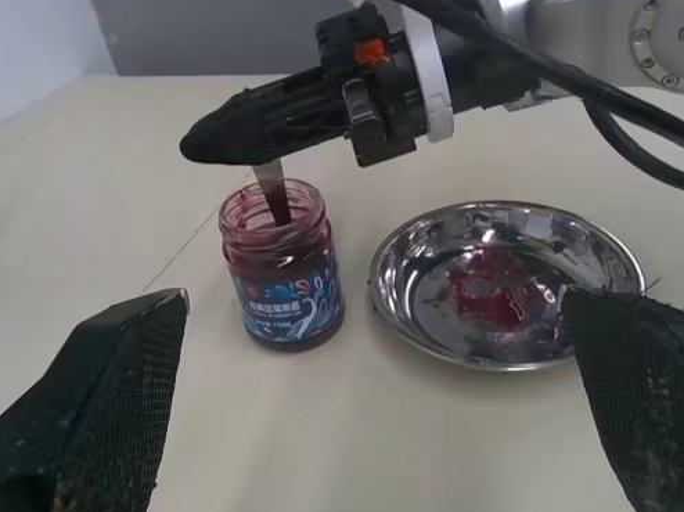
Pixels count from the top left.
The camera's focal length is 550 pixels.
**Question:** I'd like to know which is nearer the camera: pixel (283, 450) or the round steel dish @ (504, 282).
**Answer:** pixel (283, 450)

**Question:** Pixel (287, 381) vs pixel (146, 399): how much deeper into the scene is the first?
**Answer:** approx. 20.4 cm

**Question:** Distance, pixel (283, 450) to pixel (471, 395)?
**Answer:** approx. 9.2 cm

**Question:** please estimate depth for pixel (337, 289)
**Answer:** approx. 29.2 cm

